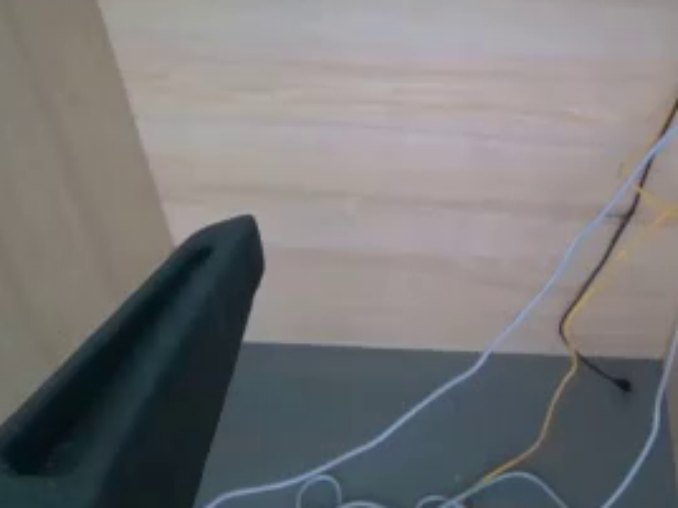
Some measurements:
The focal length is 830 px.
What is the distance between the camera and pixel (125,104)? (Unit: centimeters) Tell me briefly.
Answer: 111 cm from the camera.
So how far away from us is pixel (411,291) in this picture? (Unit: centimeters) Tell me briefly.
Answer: About 128 cm from the camera.
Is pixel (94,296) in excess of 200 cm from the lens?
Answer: No.
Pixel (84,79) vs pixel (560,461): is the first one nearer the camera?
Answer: Yes.
